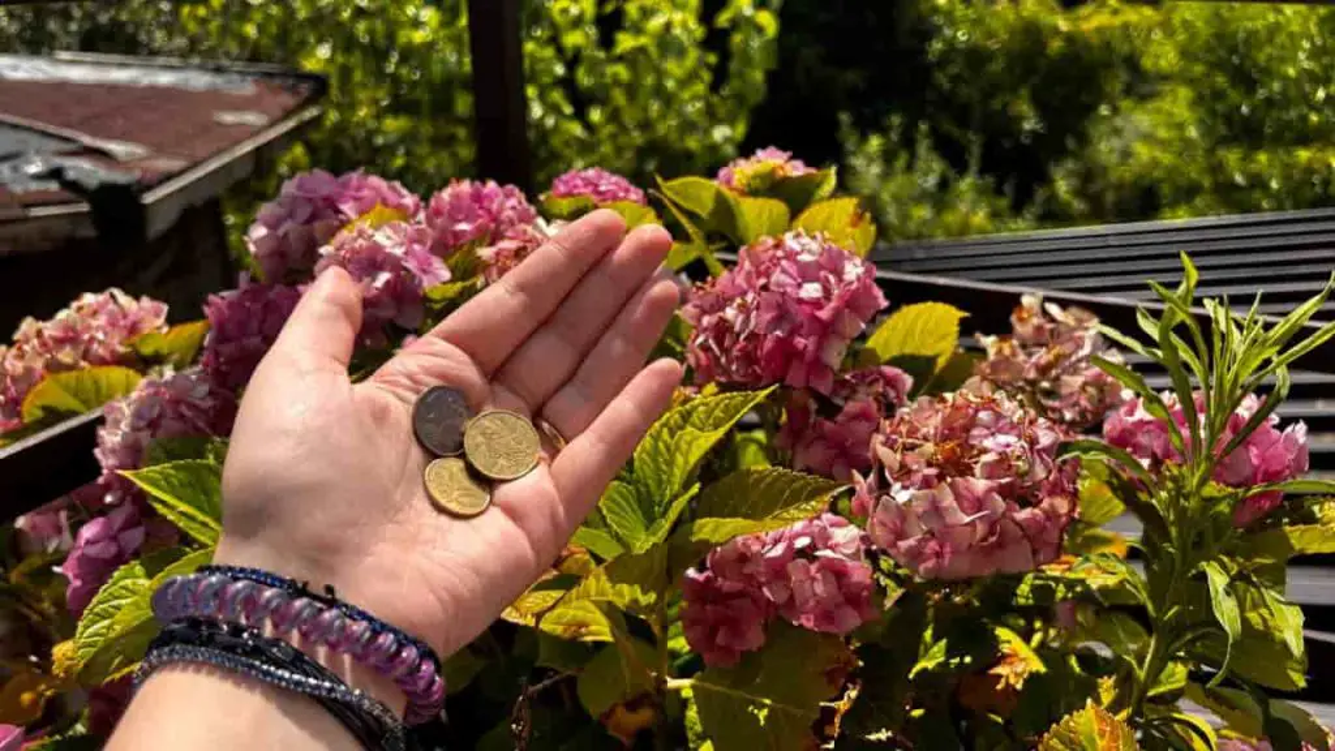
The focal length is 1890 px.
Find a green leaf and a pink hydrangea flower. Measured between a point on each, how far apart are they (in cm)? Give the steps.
Green leaf: pixel (686, 442), depth ≈ 121.2 cm
Pink hydrangea flower: pixel (968, 488), depth ≈ 112.9 cm
Difference in the image plane ≈ 16.9 cm
Depth difference = 121.2 − 112.9 = 8.3 cm
Distance = √(difference in the image plane² + depth difference²) = √(16.9² + 8.3²) = 18.8 cm
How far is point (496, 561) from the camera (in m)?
1.198
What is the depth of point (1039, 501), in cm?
114.1
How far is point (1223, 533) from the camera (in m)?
1.150
